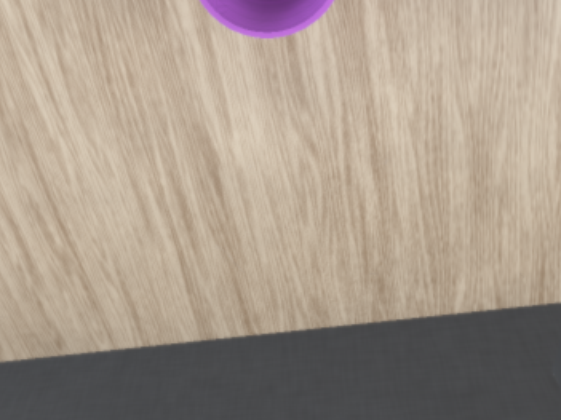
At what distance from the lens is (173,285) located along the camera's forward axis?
57.0 centimetres

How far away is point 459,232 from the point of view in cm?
53.4

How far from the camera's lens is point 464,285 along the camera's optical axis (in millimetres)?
564

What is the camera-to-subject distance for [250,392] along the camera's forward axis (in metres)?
0.549

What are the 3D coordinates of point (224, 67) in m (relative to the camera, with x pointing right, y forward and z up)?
(-0.038, 0.460, 0.096)

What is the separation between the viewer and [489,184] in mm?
509

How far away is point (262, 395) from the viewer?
54.4 centimetres

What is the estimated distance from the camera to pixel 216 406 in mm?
543

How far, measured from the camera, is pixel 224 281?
0.567 meters

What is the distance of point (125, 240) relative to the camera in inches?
21.44
